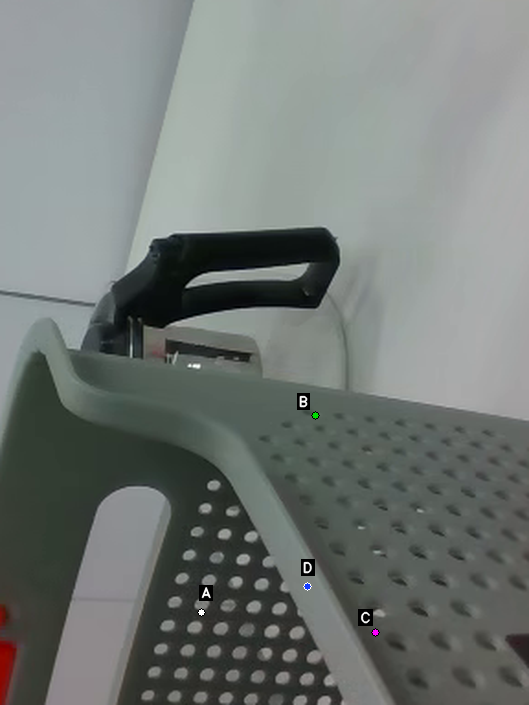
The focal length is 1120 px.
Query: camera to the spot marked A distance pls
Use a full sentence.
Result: Measured from the camera, the spot marked A is 40.8 cm away.
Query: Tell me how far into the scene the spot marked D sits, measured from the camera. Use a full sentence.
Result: The range from the camera to the spot marked D is 22.8 cm.
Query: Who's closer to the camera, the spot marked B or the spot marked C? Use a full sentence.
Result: Of the spot marked C and the spot marked B, the one nearer the lens is the spot marked C.
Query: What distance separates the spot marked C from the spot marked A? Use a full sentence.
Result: The distance of the spot marked C from the spot marked A is about 19.3 cm.
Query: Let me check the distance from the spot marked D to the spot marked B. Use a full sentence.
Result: distance from the spot marked D to the spot marked B is roughly 10.1 cm
